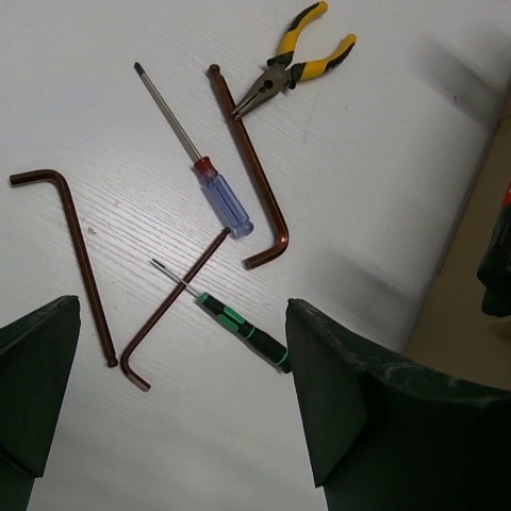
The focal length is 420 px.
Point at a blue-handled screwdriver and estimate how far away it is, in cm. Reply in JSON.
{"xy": [230, 210], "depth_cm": 34.7}
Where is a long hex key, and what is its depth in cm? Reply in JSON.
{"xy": [244, 146], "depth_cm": 36.2}
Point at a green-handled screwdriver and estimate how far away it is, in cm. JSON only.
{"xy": [261, 341], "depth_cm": 34.3}
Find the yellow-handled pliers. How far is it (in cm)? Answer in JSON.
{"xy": [280, 77], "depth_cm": 37.0}
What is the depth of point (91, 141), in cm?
33.4
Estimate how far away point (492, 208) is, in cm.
38.5
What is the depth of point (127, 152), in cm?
34.0
